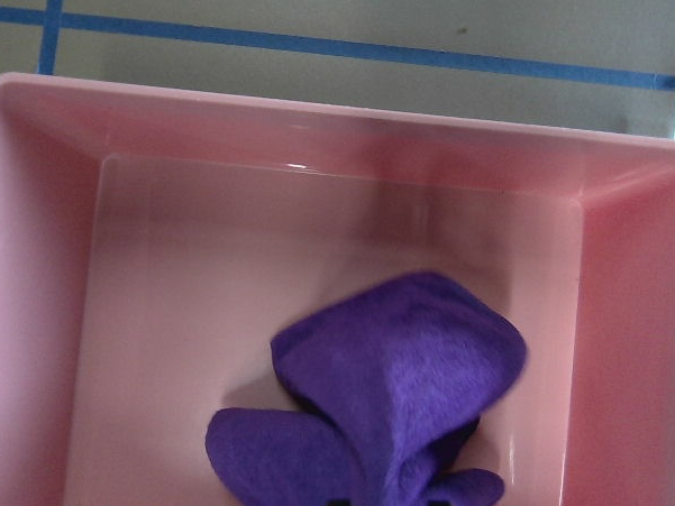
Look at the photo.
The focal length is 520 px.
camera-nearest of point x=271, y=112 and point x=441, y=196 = point x=271, y=112
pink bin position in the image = x=51, y=319
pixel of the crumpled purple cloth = x=400, y=398
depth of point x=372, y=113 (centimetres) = 22.3
